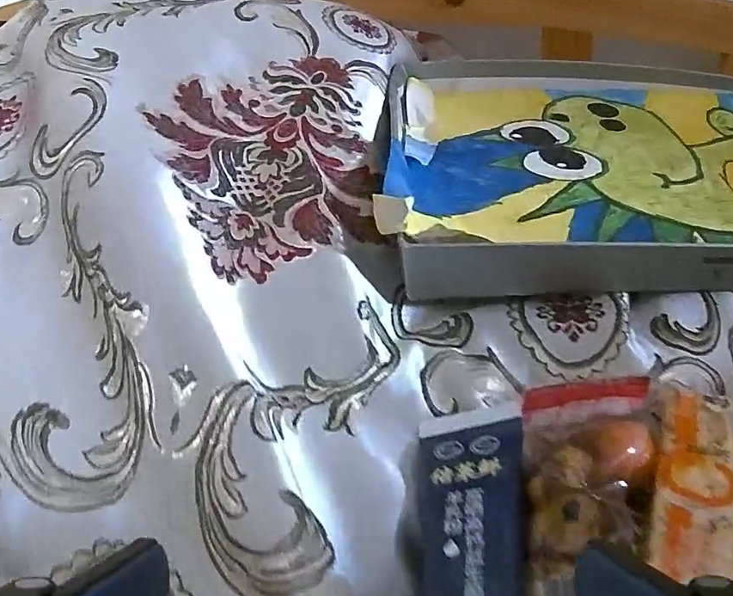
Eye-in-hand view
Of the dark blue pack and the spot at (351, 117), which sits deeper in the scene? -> the spot at (351, 117)
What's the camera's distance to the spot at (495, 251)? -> 299 millimetres
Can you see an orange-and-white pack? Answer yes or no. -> yes
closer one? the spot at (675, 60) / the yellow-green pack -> I can't spot any yellow-green pack.
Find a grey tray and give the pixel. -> (667, 271)
